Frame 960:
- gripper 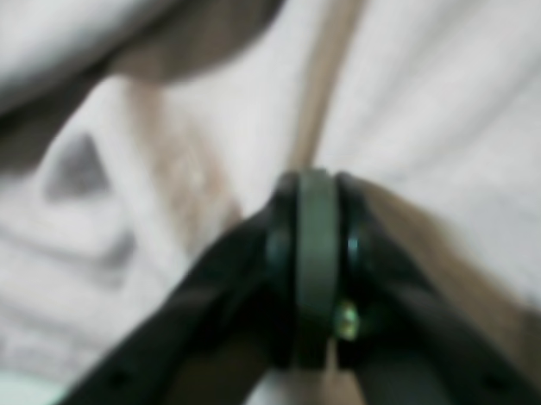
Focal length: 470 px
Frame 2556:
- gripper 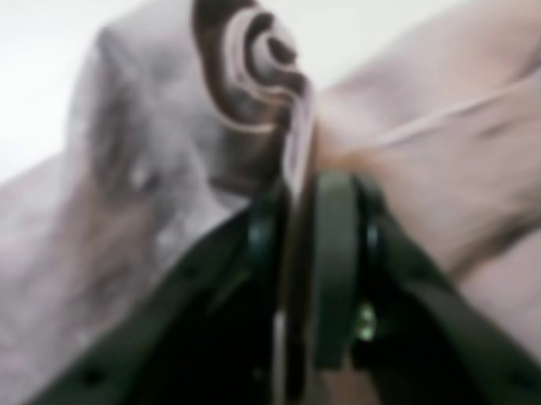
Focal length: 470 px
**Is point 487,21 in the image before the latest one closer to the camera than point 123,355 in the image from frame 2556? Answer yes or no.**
no

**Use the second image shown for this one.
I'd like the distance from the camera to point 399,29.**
19.1cm

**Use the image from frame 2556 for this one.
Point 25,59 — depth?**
18.9cm

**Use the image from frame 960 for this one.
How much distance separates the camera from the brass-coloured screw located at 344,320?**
9.7cm

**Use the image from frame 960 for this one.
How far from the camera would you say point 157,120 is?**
13.3cm

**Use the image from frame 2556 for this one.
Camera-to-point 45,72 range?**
18.9cm

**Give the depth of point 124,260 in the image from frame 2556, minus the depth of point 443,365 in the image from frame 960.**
9.9cm

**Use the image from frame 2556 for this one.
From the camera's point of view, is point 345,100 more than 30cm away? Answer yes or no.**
no

